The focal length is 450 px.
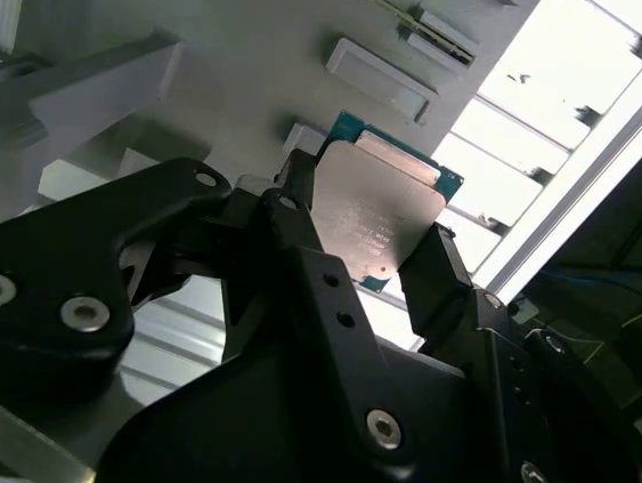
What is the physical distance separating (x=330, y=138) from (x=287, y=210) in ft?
0.122

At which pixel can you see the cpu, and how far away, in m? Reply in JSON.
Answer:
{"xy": [373, 216], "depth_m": 0.144}

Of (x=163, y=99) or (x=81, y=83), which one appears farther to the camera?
(x=163, y=99)

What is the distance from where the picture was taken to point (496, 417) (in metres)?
0.075

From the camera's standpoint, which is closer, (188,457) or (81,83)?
(188,457)

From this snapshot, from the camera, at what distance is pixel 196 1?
0.215 m

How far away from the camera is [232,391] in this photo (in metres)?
0.067

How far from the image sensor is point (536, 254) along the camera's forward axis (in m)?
0.283

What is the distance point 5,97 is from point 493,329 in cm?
13.6

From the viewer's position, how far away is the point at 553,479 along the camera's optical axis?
0.221ft

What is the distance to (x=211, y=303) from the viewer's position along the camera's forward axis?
31.8 centimetres

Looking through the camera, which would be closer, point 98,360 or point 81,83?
point 98,360

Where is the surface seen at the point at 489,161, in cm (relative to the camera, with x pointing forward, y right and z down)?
(25.5, 9.7, -4.6)

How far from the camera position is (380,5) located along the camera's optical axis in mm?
211

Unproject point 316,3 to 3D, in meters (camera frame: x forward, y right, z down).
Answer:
(0.213, -0.002, -0.114)

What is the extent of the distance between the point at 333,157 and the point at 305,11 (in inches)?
4.65

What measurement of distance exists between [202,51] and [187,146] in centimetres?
5.2

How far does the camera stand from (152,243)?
0.294 ft
